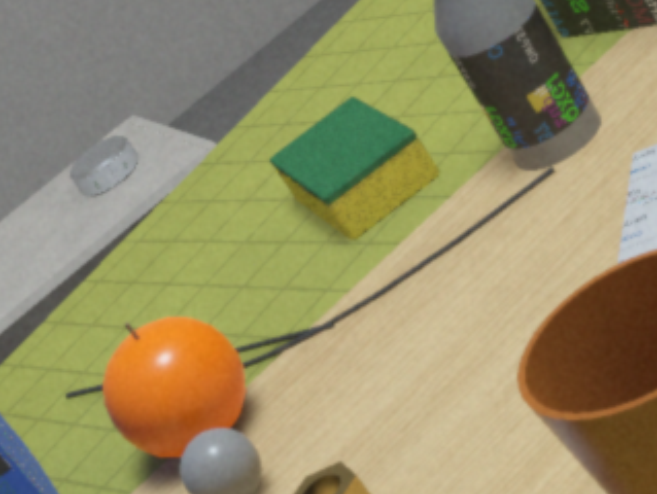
far object point (555, 79) vs point (596, 433):
Point (555, 79).
point (120, 396) farther than point (577, 293) by:
26.4 cm.
nearer the camera, point (198, 484) or point (618, 270):
Point (618, 270).
distance from point (618, 270) to point (198, 484):
28.6 cm.
point (202, 418) camera depth:
95.6 cm.
